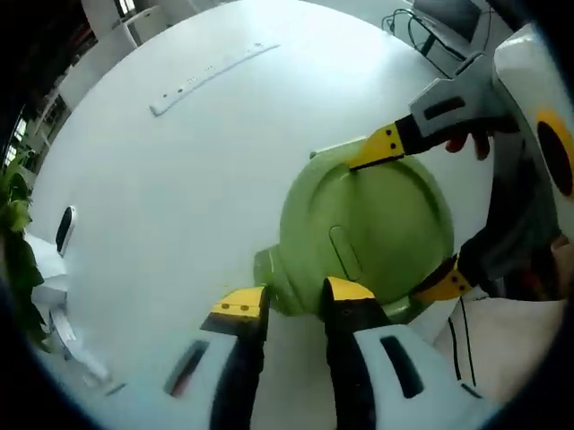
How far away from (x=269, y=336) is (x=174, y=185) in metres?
0.215

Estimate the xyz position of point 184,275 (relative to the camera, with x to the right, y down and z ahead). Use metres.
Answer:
(-0.126, 0.082, 0.182)

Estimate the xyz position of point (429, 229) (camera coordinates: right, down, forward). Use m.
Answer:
(0.122, 0.023, 0.137)

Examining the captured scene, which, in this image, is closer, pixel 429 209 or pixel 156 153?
pixel 429 209

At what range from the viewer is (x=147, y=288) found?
6.74 inches

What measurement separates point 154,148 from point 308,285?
0.283 meters

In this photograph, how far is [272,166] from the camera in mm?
224

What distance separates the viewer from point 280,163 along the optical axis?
22.5 centimetres

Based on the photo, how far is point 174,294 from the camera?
0.174 meters

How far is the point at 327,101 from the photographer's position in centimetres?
25.9

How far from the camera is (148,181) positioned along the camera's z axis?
0.209 metres

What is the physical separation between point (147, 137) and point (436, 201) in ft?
1.307

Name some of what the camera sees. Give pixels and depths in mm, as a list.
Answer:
- white round table (179, 180): 212 mm
- round green food storage container (368, 228): 137 mm
- long white strip (211, 67): 277 mm

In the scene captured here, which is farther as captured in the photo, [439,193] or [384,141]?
[439,193]

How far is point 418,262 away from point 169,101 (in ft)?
1.375

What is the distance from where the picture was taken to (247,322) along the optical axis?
0.067 m

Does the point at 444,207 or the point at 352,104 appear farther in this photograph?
the point at 352,104

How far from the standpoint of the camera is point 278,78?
0.886 feet
